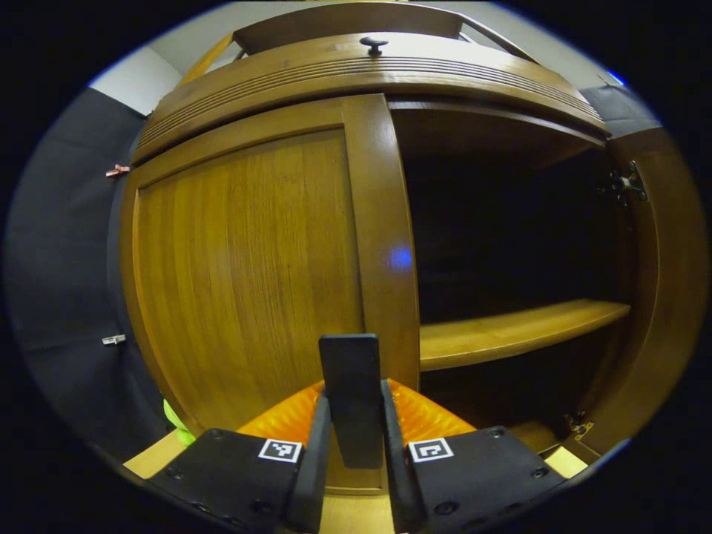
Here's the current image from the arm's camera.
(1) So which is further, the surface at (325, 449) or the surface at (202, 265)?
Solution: the surface at (202, 265)
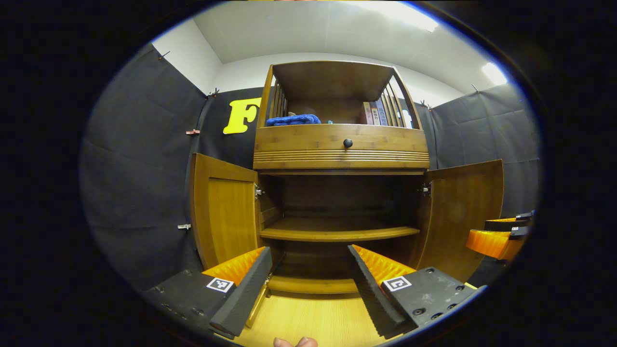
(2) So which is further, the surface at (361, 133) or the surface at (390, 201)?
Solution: the surface at (390, 201)
